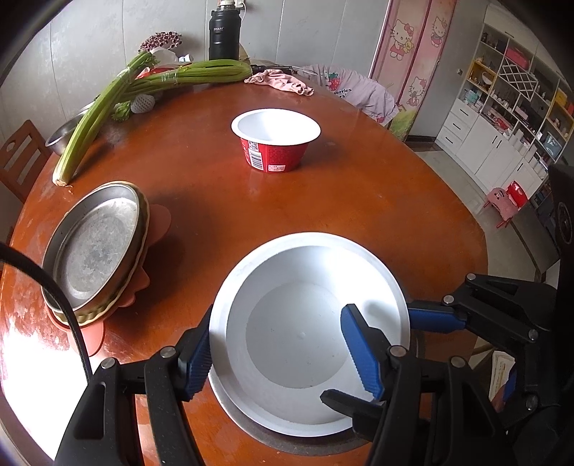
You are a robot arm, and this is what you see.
**Question:** Need to know the nearer one: the surface at (150,138) or the surface at (371,295).
**Answer:** The surface at (371,295)

**Question:** what depth is the surface at (127,98) at
Use cm.
**Answer:** 31.4 cm

**Question:** Measured from the camera, is the surface at (207,264) farther than the surface at (173,118)? (yes/no)
**Answer:** No

**Question:** So how far away from us is the surface at (382,283) in this picture? Use cm.
**Answer:** 11.7 cm

**Question:** Checking: how far is the surface at (152,110) from my camera right now? Use cm.
**Answer:** 37.5 cm

**Question:** how far between the surface at (371,295) and the surface at (150,138)
Use cm.
**Answer:** 40.8 cm

